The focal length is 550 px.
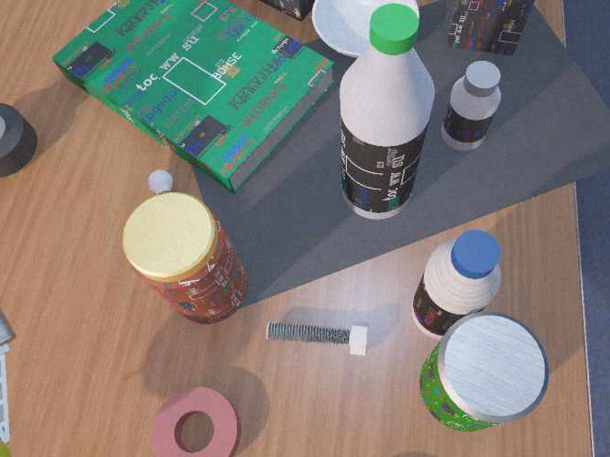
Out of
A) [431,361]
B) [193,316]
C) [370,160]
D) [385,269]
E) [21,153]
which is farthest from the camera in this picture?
[21,153]

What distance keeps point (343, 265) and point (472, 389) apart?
0.186m

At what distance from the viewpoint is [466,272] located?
0.349 meters

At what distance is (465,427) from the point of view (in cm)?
40.7

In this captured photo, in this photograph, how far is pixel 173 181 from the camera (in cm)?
55.7

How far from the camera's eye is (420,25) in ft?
2.015

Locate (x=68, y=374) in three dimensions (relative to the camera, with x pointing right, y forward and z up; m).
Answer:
(-0.204, 0.488, -0.127)

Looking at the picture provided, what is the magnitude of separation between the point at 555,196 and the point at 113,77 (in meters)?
0.460

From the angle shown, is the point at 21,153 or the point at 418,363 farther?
the point at 21,153

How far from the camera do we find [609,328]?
109.7cm

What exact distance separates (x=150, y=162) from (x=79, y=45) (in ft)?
0.498

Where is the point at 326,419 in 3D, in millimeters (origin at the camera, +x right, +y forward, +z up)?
(18, 457, -159)

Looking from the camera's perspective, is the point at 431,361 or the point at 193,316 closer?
the point at 431,361

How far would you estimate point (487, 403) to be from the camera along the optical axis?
0.349m

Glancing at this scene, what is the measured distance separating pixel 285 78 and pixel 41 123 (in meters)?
0.264

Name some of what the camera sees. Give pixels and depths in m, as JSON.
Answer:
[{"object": "bulb", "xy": [160, 181], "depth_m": 0.533}, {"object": "jar", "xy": [185, 257], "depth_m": 0.379}, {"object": "bottle", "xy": [472, 106], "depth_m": 0.486}]

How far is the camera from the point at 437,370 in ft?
1.207

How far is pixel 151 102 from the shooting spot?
0.558 meters
